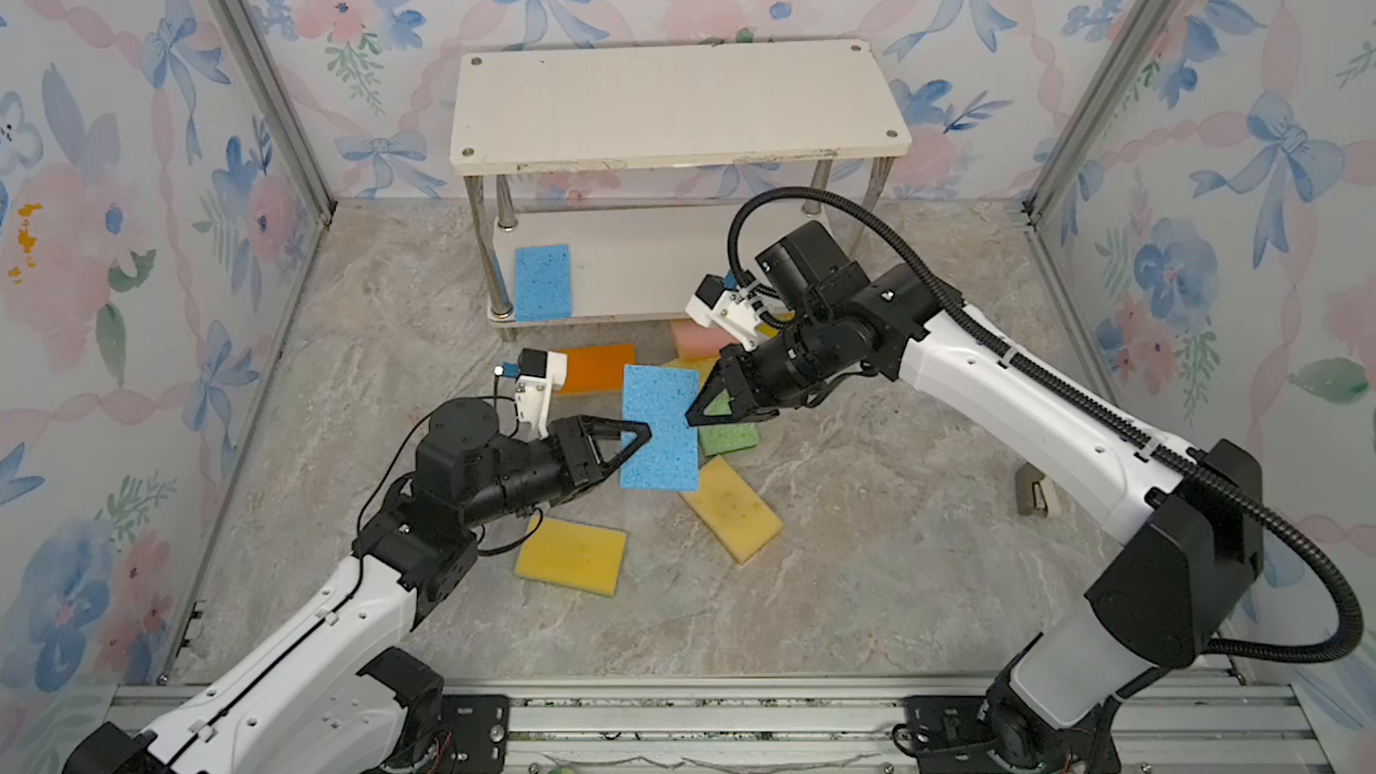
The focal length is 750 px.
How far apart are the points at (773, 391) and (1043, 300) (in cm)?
65.8
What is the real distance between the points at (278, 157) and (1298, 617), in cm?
141.6
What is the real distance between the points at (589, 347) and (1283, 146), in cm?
83.1
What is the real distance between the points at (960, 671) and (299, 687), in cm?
66.4
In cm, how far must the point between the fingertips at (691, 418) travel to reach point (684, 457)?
4.0
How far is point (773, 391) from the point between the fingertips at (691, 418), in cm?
10.8
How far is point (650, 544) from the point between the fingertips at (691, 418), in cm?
22.1
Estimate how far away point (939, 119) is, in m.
1.148
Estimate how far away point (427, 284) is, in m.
1.132
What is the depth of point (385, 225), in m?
1.208
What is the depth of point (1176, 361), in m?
0.958
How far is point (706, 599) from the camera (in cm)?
84.6
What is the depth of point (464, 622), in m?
0.828
